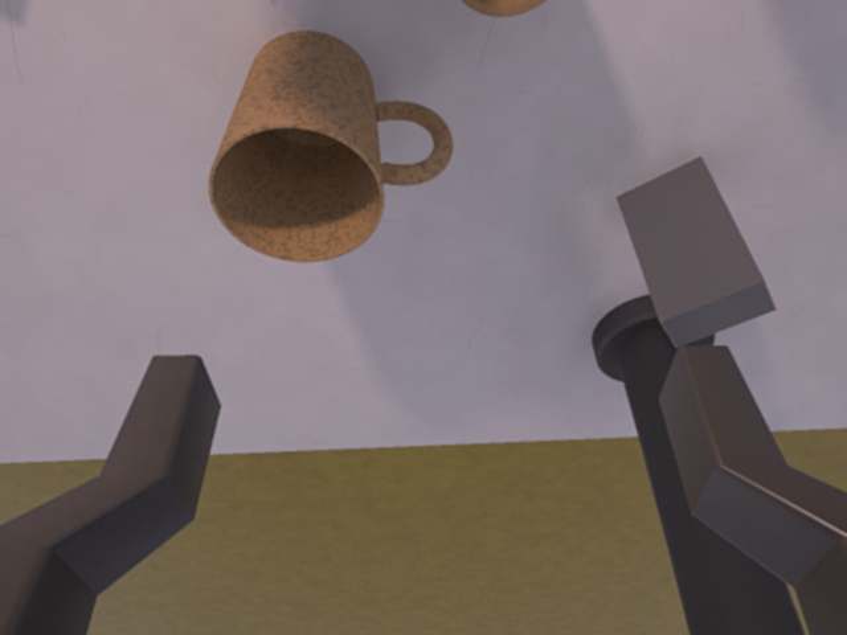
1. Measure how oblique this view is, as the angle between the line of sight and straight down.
48 degrees
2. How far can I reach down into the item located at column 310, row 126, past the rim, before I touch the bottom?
0.090 m
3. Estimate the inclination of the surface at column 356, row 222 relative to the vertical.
3 degrees
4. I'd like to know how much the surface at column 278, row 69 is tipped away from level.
86 degrees
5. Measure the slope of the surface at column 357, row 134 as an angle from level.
86 degrees
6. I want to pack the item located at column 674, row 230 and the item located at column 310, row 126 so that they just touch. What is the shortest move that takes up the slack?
0.134 m
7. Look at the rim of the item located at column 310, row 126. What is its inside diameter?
0.076 m
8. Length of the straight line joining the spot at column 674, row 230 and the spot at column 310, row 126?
0.224 m
